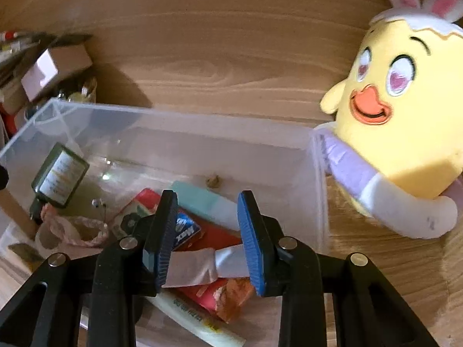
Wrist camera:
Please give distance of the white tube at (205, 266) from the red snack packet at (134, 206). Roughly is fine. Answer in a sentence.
A straight line from the white tube at (205, 266) to the red snack packet at (134, 206) would be 4 in long.
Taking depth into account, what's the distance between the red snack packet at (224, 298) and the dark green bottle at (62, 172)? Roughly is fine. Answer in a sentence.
Taking depth into account, the red snack packet at (224, 298) and the dark green bottle at (62, 172) are 6 in apart.
